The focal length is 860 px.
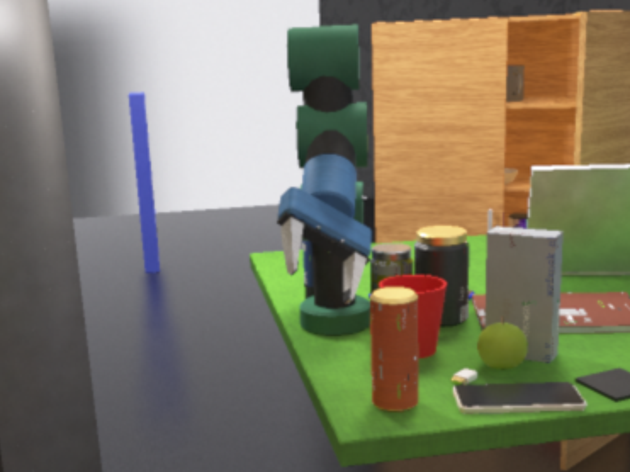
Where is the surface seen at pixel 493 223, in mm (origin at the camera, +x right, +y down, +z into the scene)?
(458, -32, 2226)

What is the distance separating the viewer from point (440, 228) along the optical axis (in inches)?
49.93

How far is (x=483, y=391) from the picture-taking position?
99.5 centimetres

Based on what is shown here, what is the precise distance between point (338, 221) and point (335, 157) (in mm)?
88

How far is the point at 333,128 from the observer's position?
107.6 cm

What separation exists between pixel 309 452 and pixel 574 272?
962mm

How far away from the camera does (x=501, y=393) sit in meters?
0.99

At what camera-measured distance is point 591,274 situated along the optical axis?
1484mm

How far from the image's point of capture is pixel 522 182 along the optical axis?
2.28 m

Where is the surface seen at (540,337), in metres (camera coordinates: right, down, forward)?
(0.287, 0.128, 1.093)

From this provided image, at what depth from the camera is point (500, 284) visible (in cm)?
110.6

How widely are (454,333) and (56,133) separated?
79.3 cm

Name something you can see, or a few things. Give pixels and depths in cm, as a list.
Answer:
- box (525, 286): 108.9 cm
- tile (618, 384): 100.7 cm
- phone (518, 398): 97.2 cm

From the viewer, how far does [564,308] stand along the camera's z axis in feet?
4.20

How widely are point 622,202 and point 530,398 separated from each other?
0.56 m
